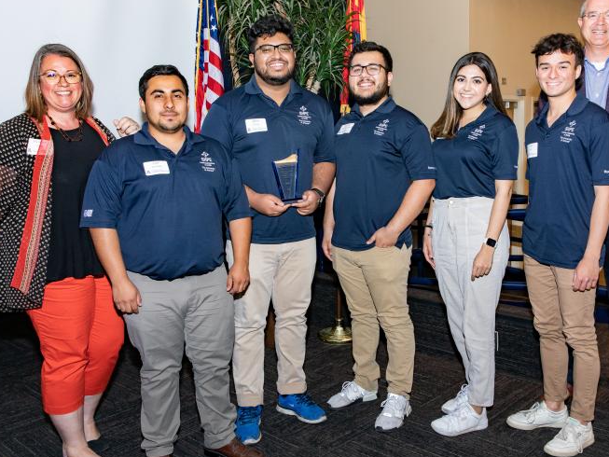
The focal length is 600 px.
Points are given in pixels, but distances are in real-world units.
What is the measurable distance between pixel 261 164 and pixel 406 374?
1.19 metres

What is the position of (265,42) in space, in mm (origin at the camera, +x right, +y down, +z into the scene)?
(-170, -807, 2633)

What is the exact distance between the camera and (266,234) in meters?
2.68

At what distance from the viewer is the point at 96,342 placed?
97.4 inches

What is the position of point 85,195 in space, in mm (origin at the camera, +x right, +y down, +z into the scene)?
(-790, -119, 2198)

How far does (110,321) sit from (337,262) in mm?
1063

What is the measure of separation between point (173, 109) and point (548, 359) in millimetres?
1928

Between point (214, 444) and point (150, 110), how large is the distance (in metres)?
1.37

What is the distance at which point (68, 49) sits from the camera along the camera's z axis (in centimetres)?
231

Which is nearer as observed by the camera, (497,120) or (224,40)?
(497,120)

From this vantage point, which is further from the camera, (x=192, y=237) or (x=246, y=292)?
(x=246, y=292)

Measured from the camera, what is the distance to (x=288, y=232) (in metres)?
2.70

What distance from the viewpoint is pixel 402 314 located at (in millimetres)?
2818

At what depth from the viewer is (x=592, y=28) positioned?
2601mm

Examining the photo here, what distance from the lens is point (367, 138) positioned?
2.69 m

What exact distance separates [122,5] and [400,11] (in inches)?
203

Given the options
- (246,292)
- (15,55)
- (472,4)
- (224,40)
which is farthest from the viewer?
(472,4)

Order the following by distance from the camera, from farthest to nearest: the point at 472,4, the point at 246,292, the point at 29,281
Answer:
1. the point at 472,4
2. the point at 246,292
3. the point at 29,281

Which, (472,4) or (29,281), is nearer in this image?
(29,281)

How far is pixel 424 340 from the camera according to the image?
12.8 feet

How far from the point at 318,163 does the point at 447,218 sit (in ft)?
2.09

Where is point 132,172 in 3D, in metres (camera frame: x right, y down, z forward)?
(-0.62, -0.20, 2.19)

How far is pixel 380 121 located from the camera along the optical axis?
2.70 meters
